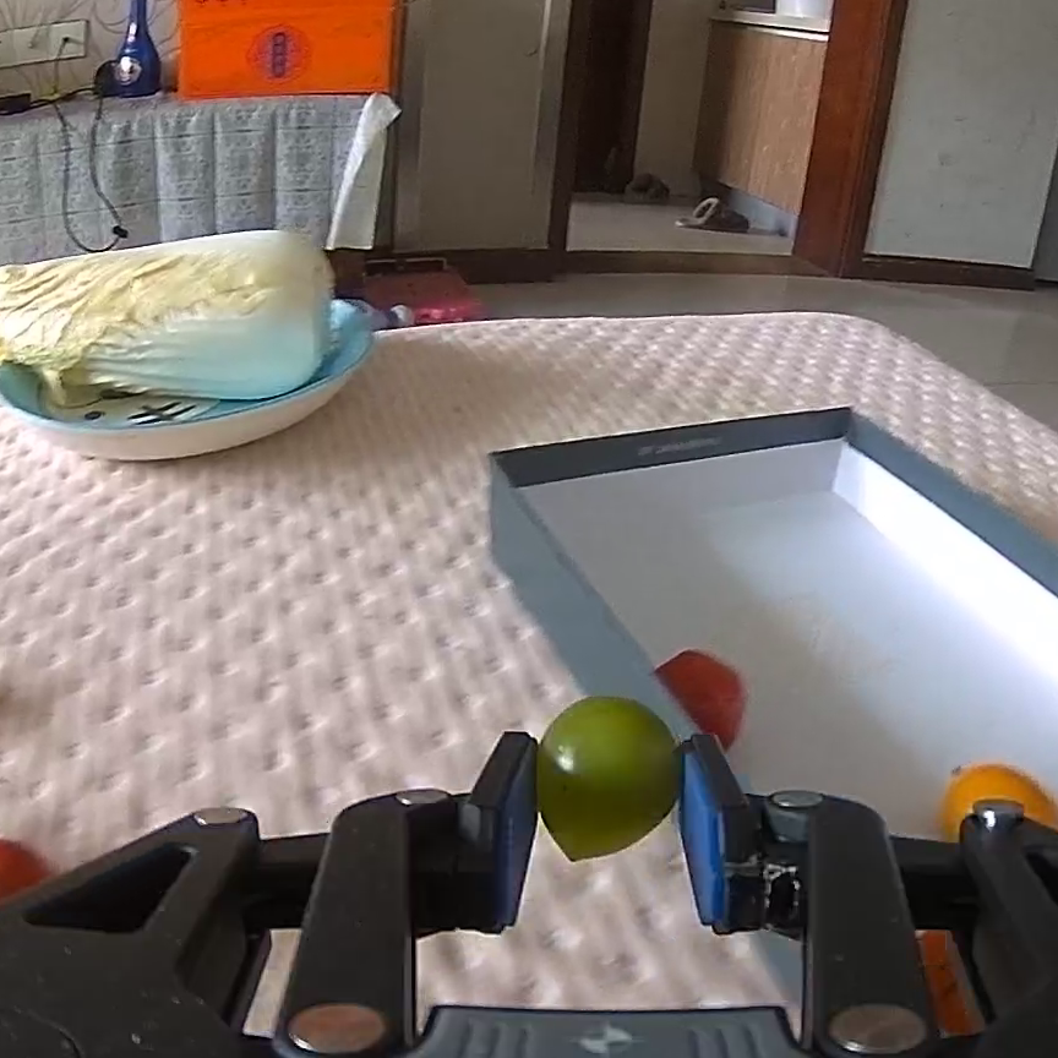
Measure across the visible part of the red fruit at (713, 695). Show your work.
Physical span ≈ 2.7 cm
Opposite edges: (679, 653), (739, 727)
Apparent span = √((739 − 679)² + (727 − 653)²) = 95 px
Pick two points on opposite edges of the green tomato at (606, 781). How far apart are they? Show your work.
Physical span ≈ 2.6 cm
Opposite edges: (599, 696), (613, 851)
Apparent span = √((613 − 599)² + (851 − 696)²) = 156 px
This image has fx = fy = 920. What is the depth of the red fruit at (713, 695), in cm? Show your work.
Depth = focal length × physical span ÷ apparent span = 920 × 2.7 ÷ 95 = 26.1 cm
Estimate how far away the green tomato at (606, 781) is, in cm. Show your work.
Depth = focal length × physical span ÷ apparent span = 920 × 2.6 ÷ 156 = 15.3 cm
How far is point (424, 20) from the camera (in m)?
1.807
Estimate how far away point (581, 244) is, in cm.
264.5
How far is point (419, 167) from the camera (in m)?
1.992
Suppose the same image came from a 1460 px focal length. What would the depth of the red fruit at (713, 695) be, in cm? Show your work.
Depth = focal length × physical span ÷ apparent span = 1460 × 2.7 ÷ 95 = 41.5 cm
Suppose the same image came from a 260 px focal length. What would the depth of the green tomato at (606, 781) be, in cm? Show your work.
Depth = focal length × physical span ÷ apparent span = 260 × 2.6 ÷ 156 = 4.3 cm
